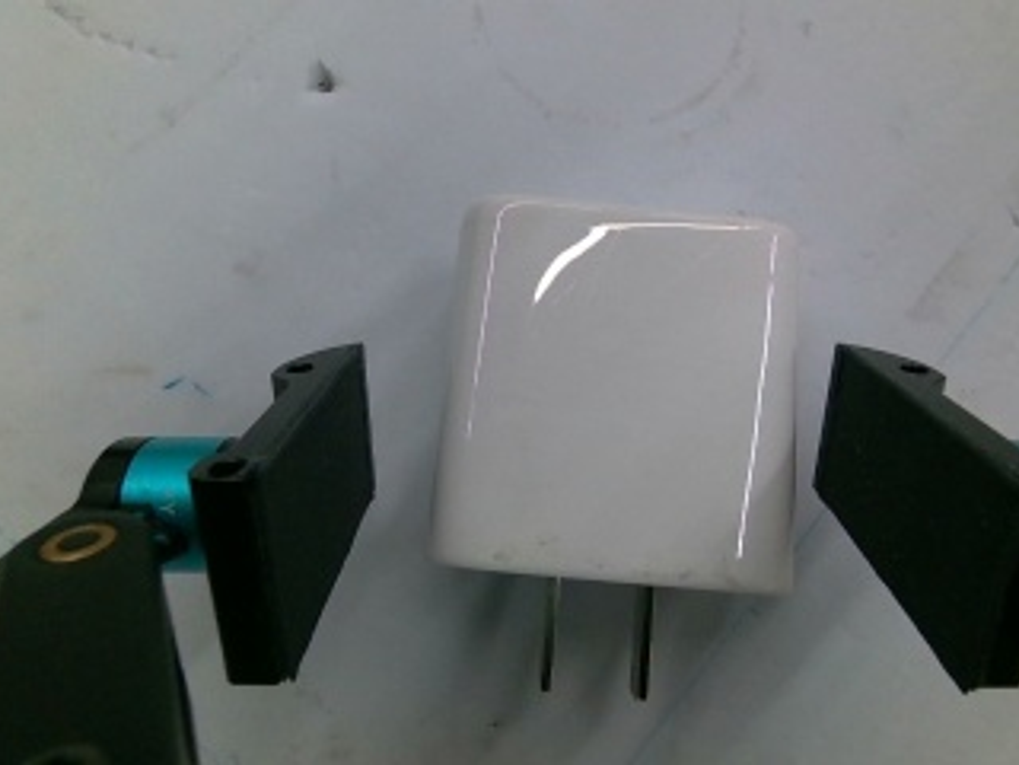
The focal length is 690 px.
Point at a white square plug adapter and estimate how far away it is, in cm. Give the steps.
Pixel: (616, 463)
Edge pixels: (444, 434), (796, 467)
Span in the image = √((796 - 444)² + (467 - 434)²) = 354 px
True span ≈ 4.6 cm
Distance = focal length · true span / span in the image = 690 · 4.6 / 354 = 9.0 cm
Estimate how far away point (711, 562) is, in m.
0.087
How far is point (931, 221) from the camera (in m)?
0.122
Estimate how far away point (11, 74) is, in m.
0.120
